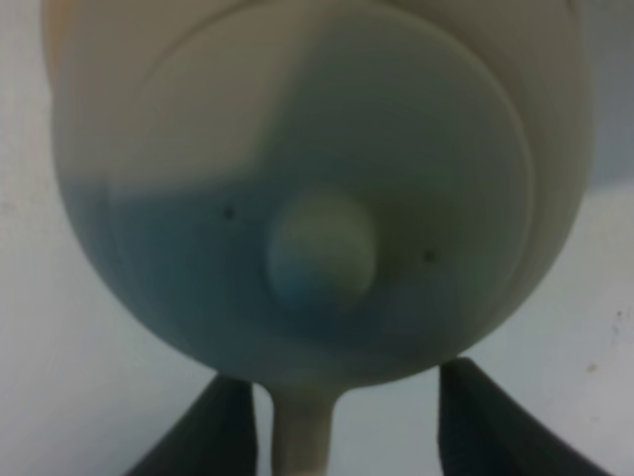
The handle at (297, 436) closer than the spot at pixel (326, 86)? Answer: No.
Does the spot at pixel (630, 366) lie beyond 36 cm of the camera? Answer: No.
